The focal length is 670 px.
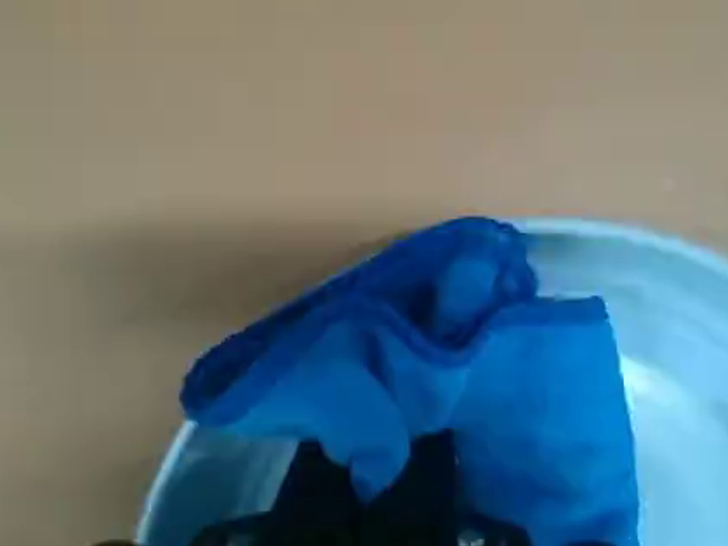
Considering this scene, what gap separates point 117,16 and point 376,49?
0.231 ft

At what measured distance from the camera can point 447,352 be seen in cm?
13.1

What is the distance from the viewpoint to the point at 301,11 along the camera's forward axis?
0.181 metres

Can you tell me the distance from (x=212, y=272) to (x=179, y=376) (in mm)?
29

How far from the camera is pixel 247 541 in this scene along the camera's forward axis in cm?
10.3

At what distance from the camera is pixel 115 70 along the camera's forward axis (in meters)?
0.185

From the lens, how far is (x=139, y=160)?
0.607ft

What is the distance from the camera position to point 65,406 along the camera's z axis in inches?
7.39

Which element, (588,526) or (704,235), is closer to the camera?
(588,526)

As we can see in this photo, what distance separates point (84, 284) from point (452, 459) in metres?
0.115

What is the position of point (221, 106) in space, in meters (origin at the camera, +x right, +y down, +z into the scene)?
(-0.038, -0.045, 0.183)

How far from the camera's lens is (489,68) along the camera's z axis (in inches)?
6.98

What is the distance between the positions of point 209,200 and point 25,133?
53 mm

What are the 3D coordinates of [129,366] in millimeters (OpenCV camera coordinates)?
(-62, 25, 186)

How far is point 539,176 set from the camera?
177mm

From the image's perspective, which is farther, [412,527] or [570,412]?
[570,412]

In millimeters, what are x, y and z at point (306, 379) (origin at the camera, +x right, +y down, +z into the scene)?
(-11, 20, 129)

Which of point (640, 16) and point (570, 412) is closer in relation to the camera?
point (570, 412)

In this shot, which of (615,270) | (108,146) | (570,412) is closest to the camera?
(570,412)

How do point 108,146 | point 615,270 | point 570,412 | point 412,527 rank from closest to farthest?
point 412,527 → point 570,412 → point 615,270 → point 108,146

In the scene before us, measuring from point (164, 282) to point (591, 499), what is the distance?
0.394 feet

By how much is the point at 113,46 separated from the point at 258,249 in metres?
0.067

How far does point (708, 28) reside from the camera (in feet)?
0.566
